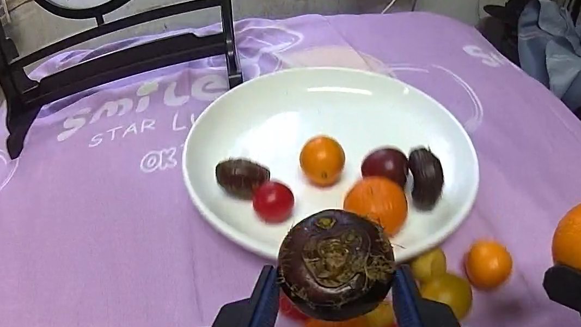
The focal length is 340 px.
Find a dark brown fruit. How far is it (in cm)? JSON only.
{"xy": [335, 258], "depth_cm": 10.8}
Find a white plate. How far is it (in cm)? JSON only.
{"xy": [265, 117], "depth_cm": 33.7}
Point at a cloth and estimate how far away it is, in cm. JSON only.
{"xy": [68, 250], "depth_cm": 21.9}
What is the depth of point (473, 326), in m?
0.207
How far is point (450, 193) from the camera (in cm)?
26.8
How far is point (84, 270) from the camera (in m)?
0.210
